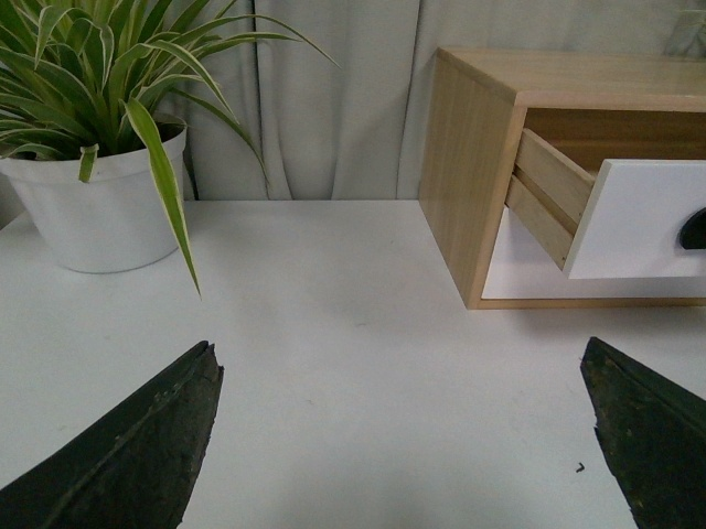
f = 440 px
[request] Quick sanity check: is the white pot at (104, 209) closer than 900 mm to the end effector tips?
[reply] yes
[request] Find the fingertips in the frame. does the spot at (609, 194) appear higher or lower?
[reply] higher
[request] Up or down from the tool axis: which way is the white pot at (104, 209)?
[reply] down
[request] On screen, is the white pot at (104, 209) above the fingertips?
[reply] yes
